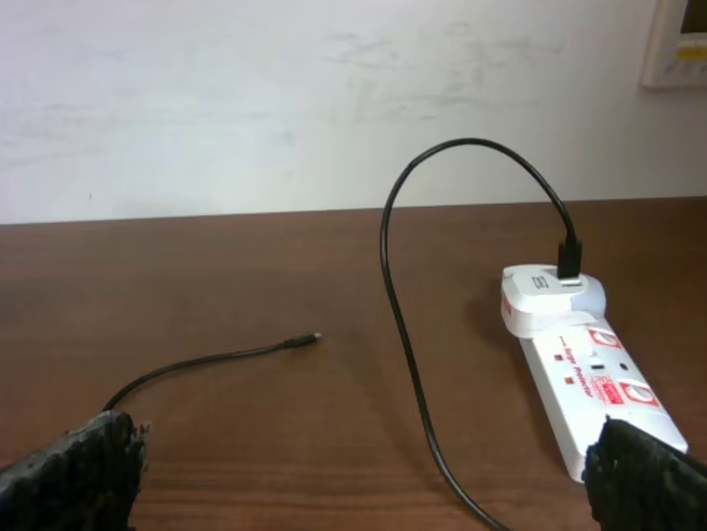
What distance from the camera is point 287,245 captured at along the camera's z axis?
0.561 meters

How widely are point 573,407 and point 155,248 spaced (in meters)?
0.478

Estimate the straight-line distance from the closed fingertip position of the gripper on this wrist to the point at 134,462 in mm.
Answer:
46

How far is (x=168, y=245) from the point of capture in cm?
57.8

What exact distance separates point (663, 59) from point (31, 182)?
0.791 meters

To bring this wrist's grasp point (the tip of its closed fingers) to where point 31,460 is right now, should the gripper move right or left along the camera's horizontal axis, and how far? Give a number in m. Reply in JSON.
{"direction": "left", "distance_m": 0.051}

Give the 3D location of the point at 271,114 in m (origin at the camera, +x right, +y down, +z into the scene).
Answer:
(-0.098, -0.182, 0.580)

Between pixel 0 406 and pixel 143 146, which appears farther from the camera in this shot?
pixel 143 146

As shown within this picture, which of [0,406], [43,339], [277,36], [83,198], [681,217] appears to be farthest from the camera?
[83,198]

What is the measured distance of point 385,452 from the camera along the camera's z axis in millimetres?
302

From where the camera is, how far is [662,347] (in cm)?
36.4

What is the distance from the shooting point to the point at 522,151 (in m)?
0.598

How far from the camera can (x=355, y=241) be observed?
564mm

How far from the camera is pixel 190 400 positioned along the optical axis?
35.2 centimetres

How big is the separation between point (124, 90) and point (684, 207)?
70.8 cm

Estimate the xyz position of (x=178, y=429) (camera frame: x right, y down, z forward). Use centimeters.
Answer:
(-11.8, 11.2, 32.9)

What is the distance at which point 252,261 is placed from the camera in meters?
0.534

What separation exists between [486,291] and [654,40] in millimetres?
361

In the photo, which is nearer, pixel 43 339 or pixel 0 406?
pixel 0 406

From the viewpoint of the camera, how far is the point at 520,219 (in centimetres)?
59.3

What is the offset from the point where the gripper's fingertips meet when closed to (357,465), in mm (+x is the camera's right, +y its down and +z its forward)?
(-1, 89, 201)

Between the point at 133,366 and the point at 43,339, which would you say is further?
the point at 43,339

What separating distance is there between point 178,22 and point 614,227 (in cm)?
55.2

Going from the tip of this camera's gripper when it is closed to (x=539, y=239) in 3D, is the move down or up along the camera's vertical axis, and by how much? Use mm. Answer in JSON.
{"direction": "up", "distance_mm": 64}

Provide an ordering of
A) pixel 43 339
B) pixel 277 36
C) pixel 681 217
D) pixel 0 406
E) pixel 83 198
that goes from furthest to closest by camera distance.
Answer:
pixel 83 198 → pixel 681 217 → pixel 277 36 → pixel 43 339 → pixel 0 406

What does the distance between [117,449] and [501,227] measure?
542mm

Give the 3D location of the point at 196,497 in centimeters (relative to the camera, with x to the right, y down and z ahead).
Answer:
(-9.2, 13.6, 28.3)
